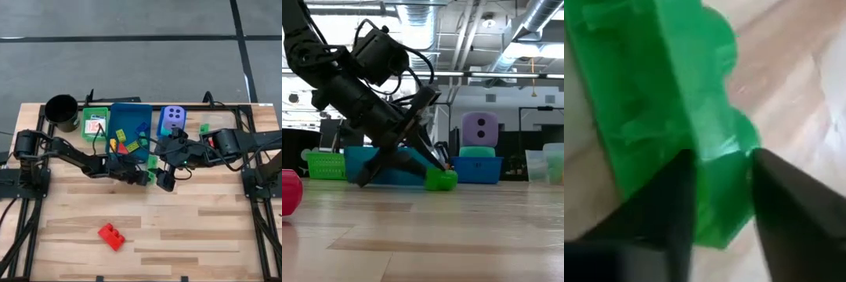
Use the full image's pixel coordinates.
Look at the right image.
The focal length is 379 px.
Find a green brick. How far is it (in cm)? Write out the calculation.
Location: (718, 184)
Opposite edges: (584, 81), (732, 32)
Size in the image = √((732 − 584)² + (81 − 32)²) = 156 px
Actual size ≈ 4.2 cm
Depth = focal length × actual size / size in the image = 379 × 4.2 / 156 = 10.2 cm
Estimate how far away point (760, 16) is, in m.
0.168
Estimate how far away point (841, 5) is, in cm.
23.2
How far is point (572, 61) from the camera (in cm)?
10.1
